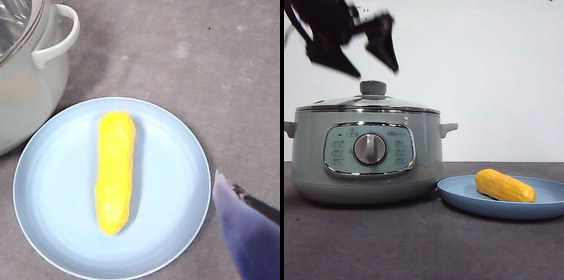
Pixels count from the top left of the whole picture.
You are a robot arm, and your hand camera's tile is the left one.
The left/right gap between the gripper fingers and the corn @ (115, 170) measures 24 millimetres right.
Along the gripper's pointing direction, the corn @ (115, 170) lies ahead of the fingertips by 200 millimetres.
